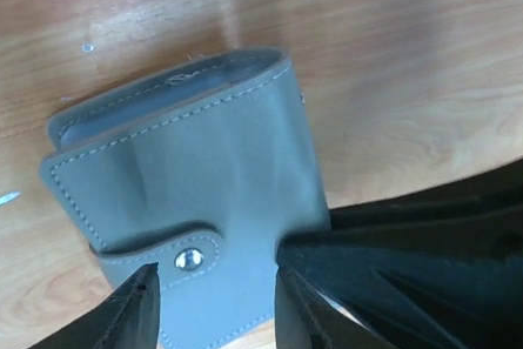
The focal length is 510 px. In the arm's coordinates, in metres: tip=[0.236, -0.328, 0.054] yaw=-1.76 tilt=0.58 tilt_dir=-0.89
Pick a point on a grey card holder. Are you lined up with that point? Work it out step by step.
Grey card holder: at (179, 172)
Going straight down, the gripper lands at: (194, 245)
Gap right in the picture ≈ -0.005 m
Gap up in the picture ≈ 0.027 m
Picture right, in the arm's axes = (cos(yaw), sin(yaw)) = (cos(-1.76), sin(-1.76)) = (-0.188, -0.982)
Picture up, in the arm's axes = (-sin(yaw), cos(yaw)) = (0.982, -0.188)
Move = gap right * picture right + gap up * picture up = -0.005 * (-0.188, -0.982) + 0.027 * (0.982, -0.188) = (0.027, 0.000) m
Goal = tip + move = (0.236, -0.328) + (0.027, 0.000) = (0.263, -0.328) m
Distance to move = sqrt(0.027^2 + 0.000^2) = 0.027 m
Lined up (within 0.02 m)? 0.027 >= 0.02, so no
